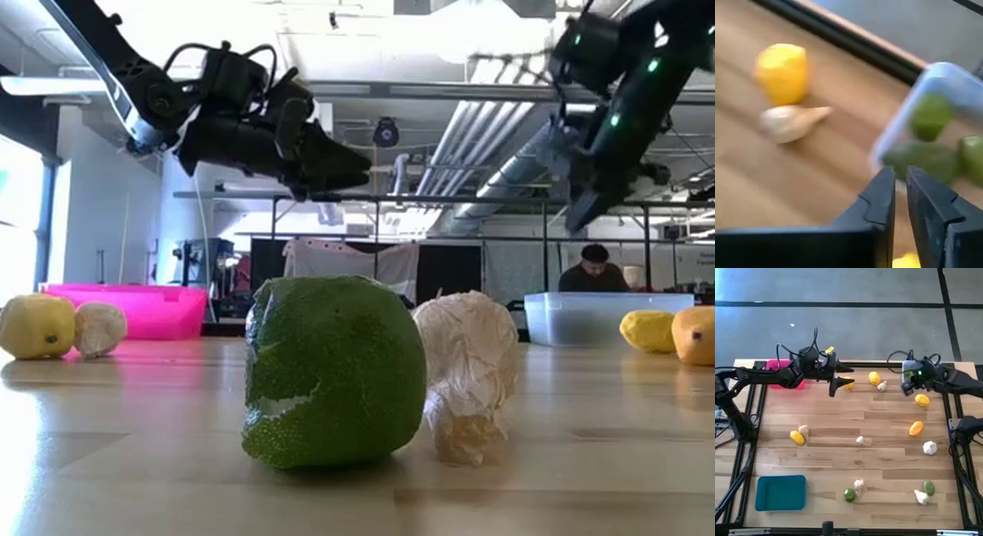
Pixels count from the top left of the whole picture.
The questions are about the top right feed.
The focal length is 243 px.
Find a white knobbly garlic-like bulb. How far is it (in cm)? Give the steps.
Pixel: (792, 120)
Endpoints: (795, 106), (798, 139)
Size in the image = √((798 − 795)² + (139 − 106)²) = 33 px
Physical size ≈ 3.2 cm
Distance = focal length × physical size / size in the image = 243 × 3.2 / 33 = 23.6 cm
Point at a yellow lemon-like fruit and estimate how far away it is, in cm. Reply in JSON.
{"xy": [784, 71], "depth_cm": 23.5}
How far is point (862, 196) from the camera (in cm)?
7.3
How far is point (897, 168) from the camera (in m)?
0.209
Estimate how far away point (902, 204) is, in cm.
24.5
